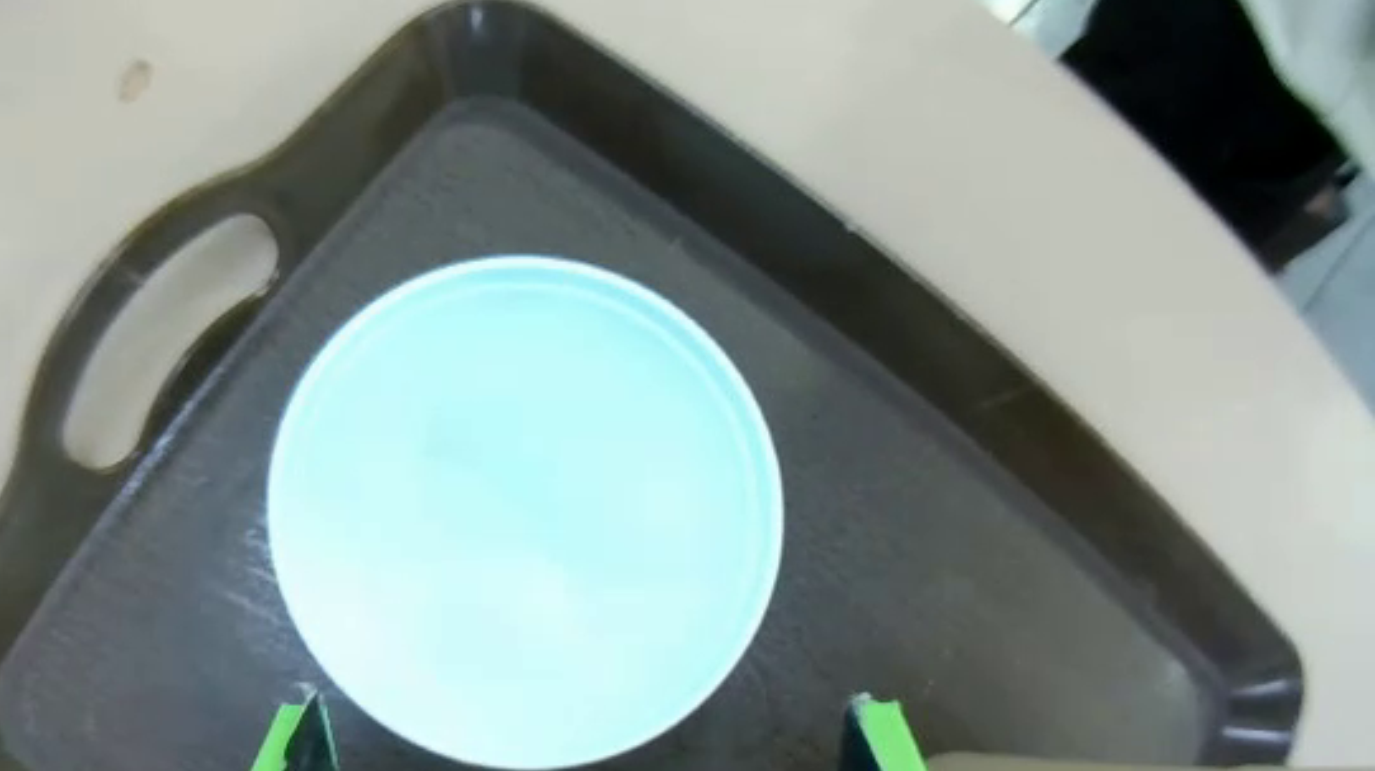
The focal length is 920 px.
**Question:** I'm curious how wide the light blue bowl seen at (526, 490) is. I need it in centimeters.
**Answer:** About 11 cm

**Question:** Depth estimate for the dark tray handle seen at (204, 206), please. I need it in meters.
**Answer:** About 0.22 m

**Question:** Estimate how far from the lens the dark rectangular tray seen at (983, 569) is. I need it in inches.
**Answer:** About 10 in

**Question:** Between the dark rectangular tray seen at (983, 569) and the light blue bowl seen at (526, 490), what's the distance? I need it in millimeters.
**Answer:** About 153 mm

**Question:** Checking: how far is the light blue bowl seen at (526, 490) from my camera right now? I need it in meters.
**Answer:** About 0.20 m

